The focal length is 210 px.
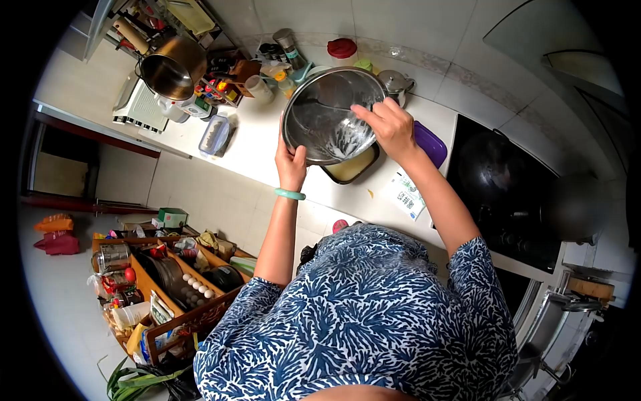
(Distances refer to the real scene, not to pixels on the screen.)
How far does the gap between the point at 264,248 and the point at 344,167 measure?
13.30 inches

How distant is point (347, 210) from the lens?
0.711m

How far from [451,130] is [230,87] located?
0.927 metres

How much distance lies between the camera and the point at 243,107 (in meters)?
0.798

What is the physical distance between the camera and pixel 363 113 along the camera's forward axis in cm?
31.9

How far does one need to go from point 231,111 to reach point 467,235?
3.231ft

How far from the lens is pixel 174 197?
182.8cm

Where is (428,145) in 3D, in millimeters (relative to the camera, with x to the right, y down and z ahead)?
(351, -196, 650)

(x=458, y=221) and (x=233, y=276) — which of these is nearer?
(x=458, y=221)

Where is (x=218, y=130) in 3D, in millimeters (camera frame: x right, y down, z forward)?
(-458, -285, 718)

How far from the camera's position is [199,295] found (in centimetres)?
85.9

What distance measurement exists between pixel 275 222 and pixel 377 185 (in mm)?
393

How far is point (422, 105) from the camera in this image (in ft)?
2.207

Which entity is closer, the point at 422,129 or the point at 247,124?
the point at 422,129

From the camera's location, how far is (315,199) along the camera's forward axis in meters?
0.765

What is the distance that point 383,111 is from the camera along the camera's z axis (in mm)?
311

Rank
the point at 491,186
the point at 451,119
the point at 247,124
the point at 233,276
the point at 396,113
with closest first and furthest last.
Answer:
1. the point at 396,113
2. the point at 491,186
3. the point at 451,119
4. the point at 247,124
5. the point at 233,276

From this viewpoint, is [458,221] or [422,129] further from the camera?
[422,129]

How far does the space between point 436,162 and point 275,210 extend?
575 mm

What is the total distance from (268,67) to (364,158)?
53.9 centimetres

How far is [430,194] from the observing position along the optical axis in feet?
1.134

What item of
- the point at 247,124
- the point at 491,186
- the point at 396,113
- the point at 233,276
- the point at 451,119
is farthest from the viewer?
the point at 233,276

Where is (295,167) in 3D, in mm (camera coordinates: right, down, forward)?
(-67, -64, 390)
